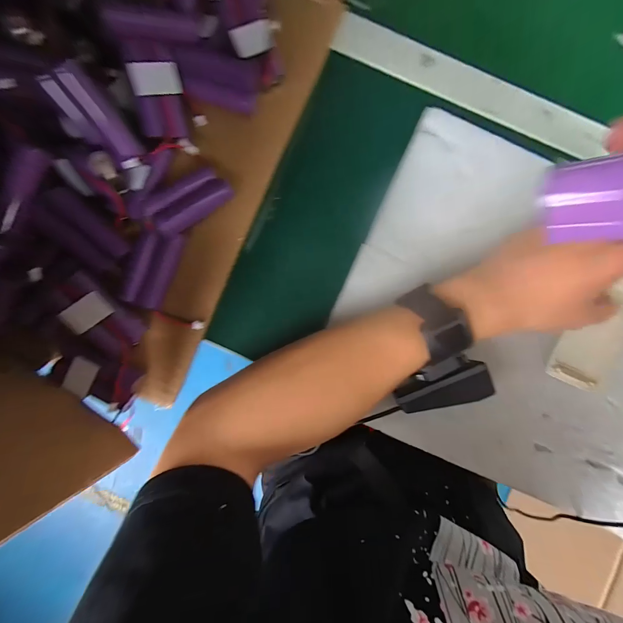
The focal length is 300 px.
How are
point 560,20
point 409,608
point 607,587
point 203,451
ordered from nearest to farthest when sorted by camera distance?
point 203,451 → point 409,608 → point 560,20 → point 607,587

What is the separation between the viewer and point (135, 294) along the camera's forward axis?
0.795 ft

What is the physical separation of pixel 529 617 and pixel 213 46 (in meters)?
0.491

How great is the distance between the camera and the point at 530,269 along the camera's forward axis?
0.695ft

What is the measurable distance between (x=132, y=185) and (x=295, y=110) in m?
0.161

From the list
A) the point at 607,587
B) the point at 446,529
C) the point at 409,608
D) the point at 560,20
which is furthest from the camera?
the point at 607,587

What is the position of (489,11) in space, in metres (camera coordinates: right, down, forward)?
(0.285, -0.479, 0.483)

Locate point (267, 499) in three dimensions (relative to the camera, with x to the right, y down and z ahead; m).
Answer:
(-0.062, 0.265, 0.427)

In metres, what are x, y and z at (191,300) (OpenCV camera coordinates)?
(-0.102, -0.009, 0.258)

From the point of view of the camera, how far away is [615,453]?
0.853 ft

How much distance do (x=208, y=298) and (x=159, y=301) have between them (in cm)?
3.8

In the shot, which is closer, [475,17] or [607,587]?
[475,17]

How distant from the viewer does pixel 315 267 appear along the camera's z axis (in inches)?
10.87

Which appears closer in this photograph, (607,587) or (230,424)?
(230,424)

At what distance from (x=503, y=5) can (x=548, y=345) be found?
56.4 centimetres

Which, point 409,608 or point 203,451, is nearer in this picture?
point 203,451

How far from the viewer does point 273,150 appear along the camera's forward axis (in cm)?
27.7

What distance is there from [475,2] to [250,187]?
1.777ft

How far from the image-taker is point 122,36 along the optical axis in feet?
0.703

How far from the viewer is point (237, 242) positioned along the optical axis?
0.266 metres

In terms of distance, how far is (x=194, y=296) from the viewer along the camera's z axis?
0.848ft

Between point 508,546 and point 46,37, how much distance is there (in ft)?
2.231

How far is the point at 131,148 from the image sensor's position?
0.744 feet
